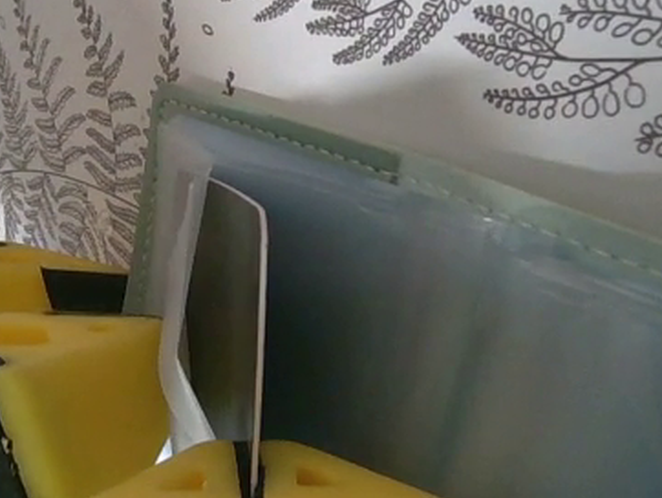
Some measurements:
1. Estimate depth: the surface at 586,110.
0.080 m
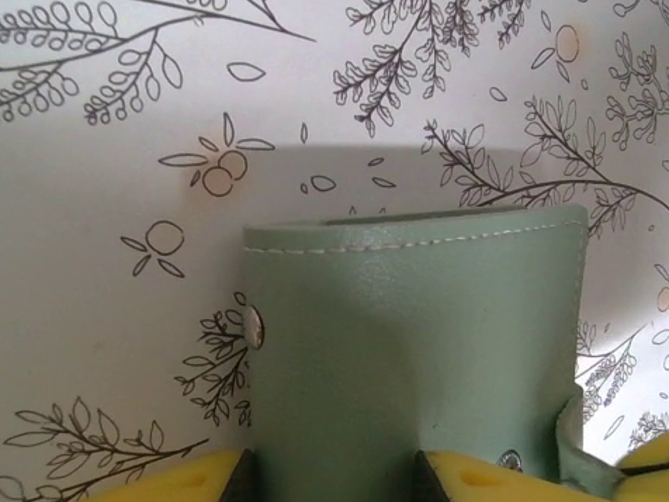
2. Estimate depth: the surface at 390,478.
0.090 m
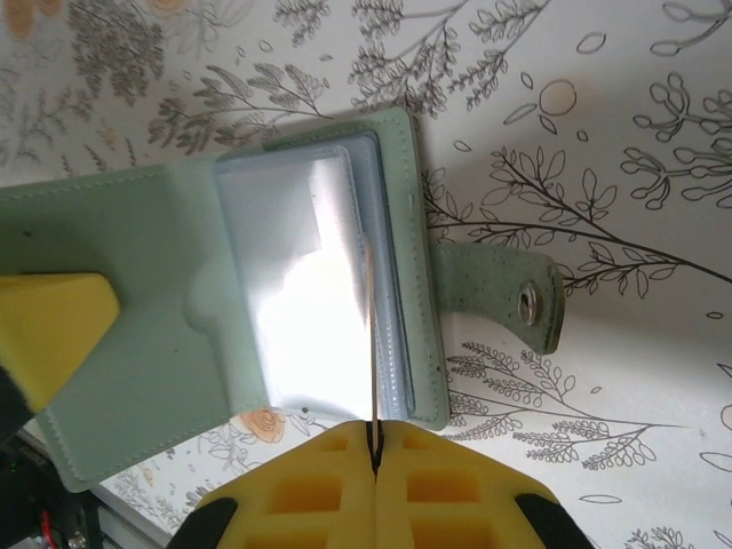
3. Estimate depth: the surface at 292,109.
0.162 m
